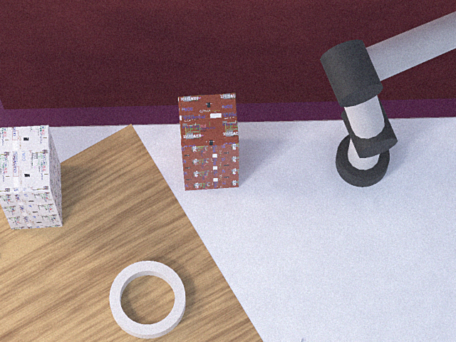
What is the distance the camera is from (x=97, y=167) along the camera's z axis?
2495 mm

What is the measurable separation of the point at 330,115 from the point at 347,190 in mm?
687

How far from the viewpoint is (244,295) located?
2.437 meters

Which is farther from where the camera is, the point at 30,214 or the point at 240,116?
the point at 240,116

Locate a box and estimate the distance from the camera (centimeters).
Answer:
[30,177], 231.0 centimeters

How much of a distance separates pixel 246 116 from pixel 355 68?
3.515 feet

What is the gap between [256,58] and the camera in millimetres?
2960

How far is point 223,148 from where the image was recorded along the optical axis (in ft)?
7.607

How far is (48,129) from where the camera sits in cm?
233.1

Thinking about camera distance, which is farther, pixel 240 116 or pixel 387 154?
pixel 240 116

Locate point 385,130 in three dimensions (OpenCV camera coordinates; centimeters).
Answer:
(20.8, -5.4, 232.8)

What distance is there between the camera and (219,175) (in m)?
2.428

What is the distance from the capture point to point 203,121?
231.6 centimetres

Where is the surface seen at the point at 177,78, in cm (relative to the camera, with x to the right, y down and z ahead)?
(-8.8, -16.0, 303.6)

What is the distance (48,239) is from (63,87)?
0.653m

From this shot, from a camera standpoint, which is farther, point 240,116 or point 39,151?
point 240,116

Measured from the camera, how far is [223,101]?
2325 mm

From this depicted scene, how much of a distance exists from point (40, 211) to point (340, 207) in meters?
0.420
